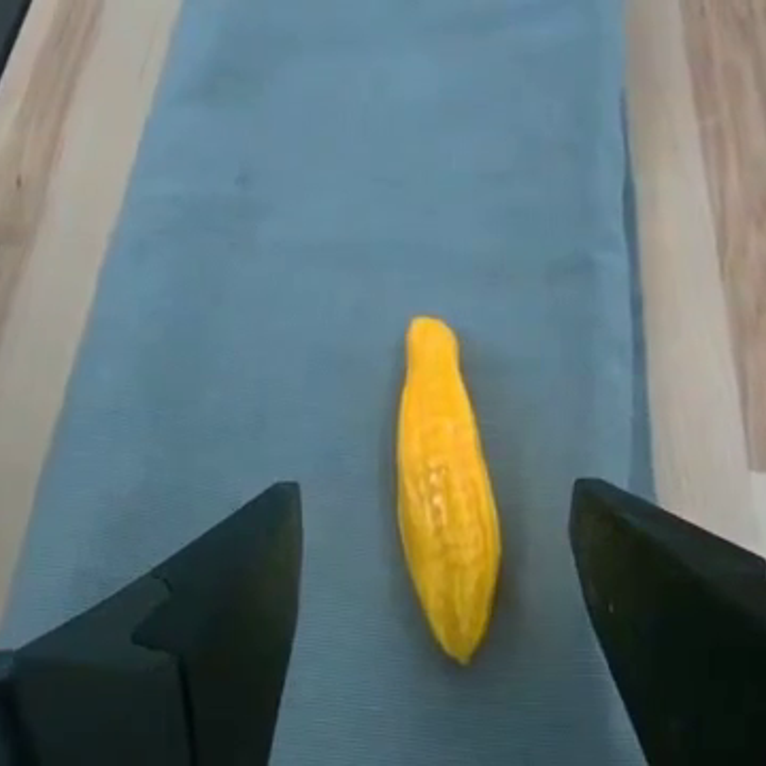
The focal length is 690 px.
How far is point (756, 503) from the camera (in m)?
0.139
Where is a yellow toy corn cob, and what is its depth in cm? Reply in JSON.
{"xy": [450, 518], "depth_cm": 12.0}
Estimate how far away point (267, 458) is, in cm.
13.2
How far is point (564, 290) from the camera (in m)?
0.149
